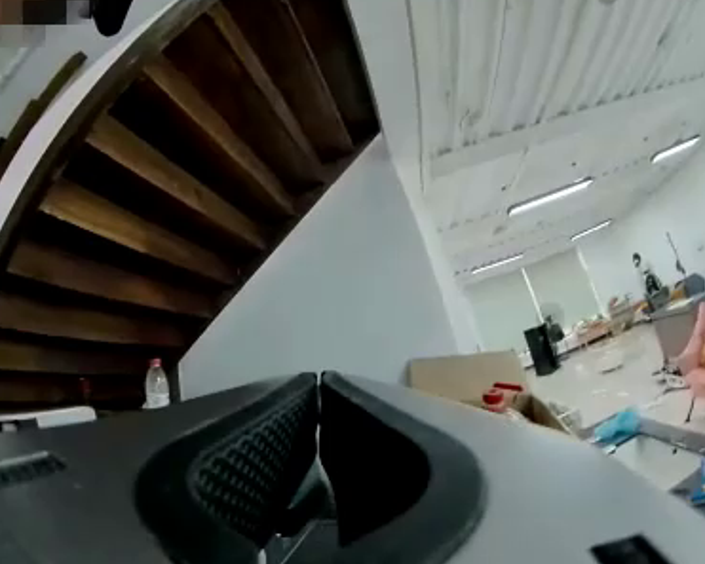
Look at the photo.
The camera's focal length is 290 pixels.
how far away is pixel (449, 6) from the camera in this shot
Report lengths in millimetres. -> Roughly 1046 mm from the viewpoint.
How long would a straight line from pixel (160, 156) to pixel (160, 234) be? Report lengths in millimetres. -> It's about 372 mm.
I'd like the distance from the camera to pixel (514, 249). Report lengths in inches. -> Looks like 186.0 in.
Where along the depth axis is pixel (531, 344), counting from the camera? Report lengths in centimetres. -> Somewhere near 525.7 cm.
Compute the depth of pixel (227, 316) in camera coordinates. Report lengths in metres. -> About 1.704 m from the camera.
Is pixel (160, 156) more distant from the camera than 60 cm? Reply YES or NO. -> YES.
